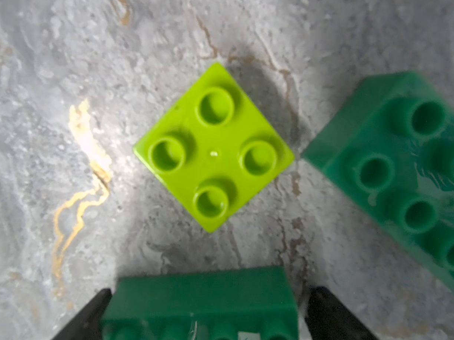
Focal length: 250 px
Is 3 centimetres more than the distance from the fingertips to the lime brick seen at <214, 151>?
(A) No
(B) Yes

A

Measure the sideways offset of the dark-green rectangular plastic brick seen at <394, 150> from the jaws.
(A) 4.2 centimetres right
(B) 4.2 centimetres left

A

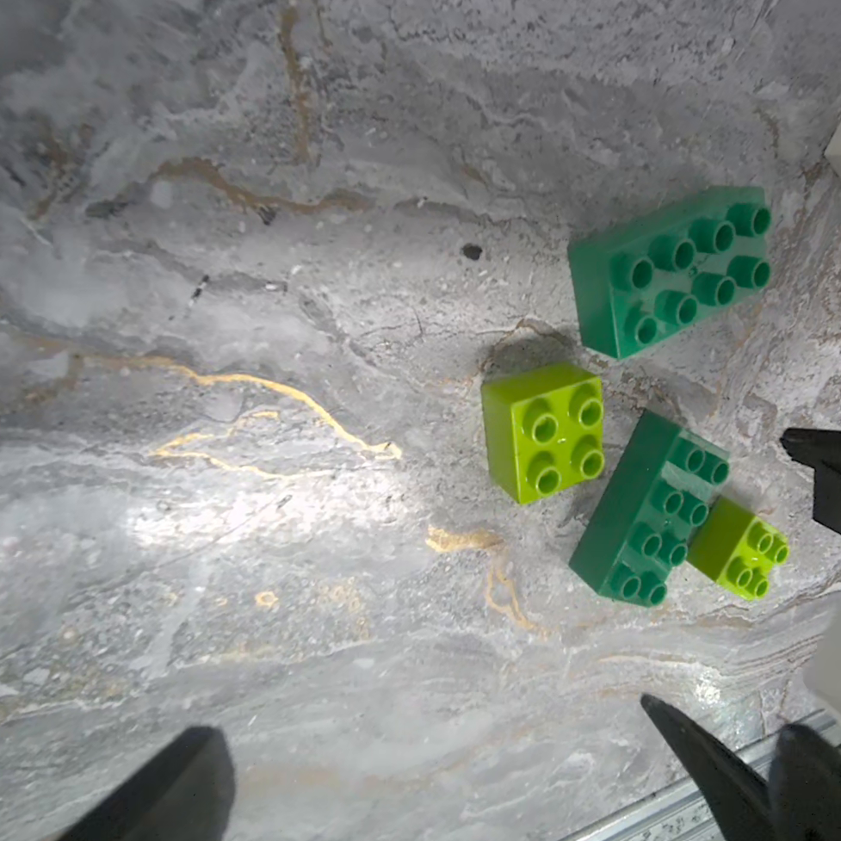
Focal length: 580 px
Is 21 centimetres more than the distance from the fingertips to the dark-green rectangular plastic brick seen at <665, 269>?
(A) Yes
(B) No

A

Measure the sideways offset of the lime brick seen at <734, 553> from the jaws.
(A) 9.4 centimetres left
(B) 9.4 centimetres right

B

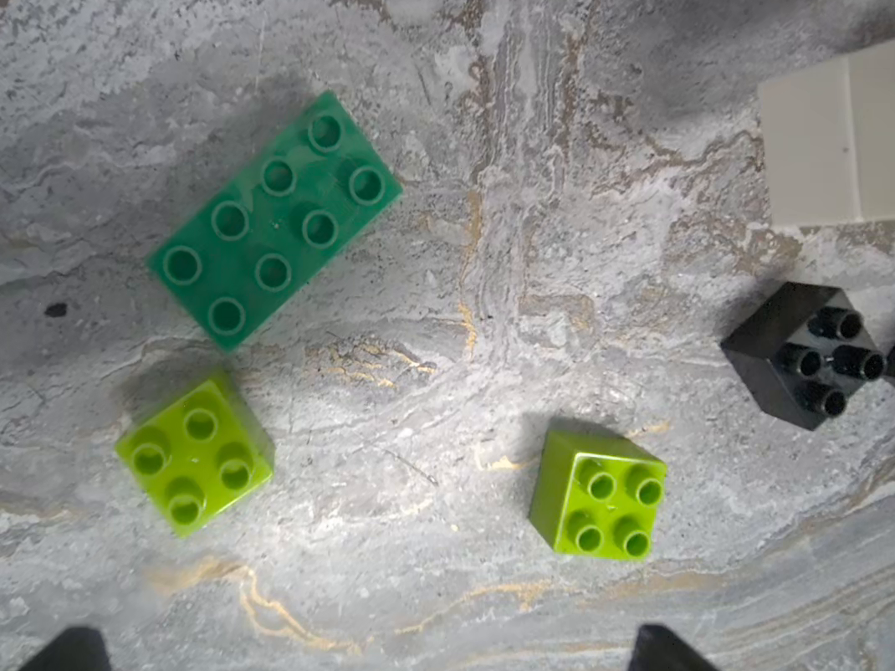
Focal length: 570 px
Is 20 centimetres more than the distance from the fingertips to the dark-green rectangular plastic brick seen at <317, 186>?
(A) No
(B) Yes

B

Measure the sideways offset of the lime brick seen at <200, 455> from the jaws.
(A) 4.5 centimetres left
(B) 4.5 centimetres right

A

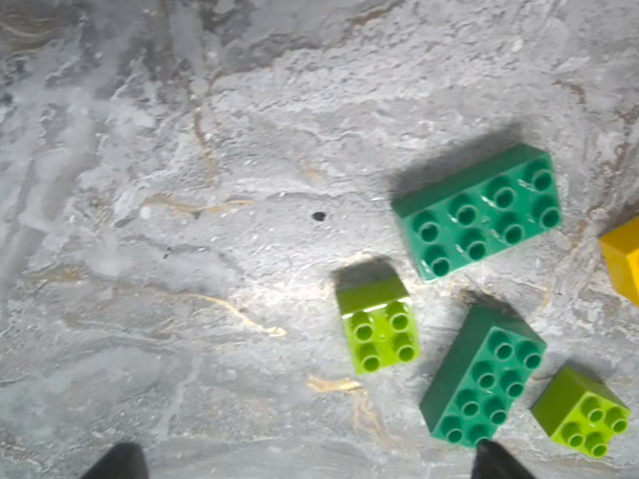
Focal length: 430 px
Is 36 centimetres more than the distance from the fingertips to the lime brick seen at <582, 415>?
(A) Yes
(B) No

A

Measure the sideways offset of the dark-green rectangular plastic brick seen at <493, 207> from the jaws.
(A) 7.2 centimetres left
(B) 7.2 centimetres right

B

